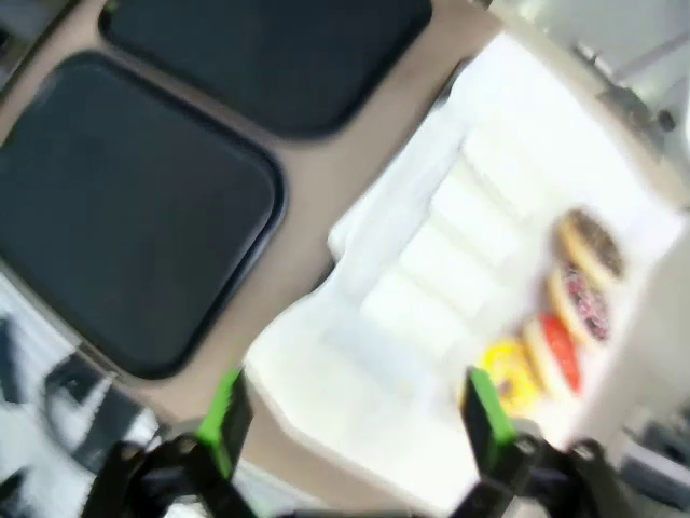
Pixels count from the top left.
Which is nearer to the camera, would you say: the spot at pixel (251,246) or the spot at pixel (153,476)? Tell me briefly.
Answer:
the spot at pixel (153,476)
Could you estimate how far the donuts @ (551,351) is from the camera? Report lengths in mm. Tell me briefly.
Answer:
It's 322 mm away.
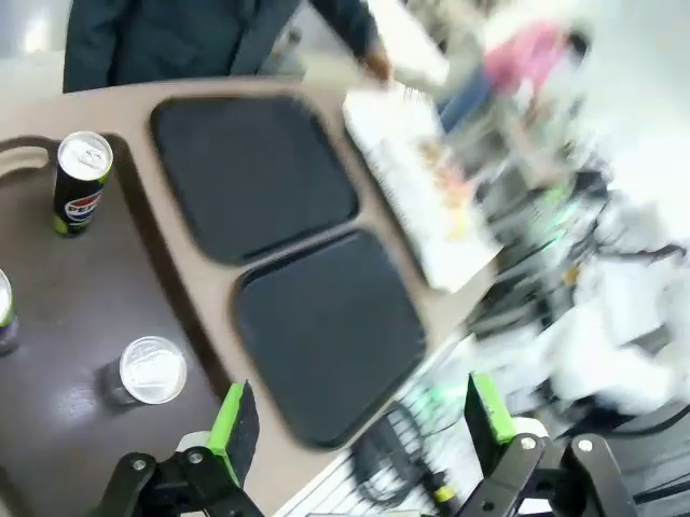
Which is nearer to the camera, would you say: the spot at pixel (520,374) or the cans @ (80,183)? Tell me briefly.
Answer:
the cans @ (80,183)
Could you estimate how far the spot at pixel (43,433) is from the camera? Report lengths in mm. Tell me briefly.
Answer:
It's 261 mm away.
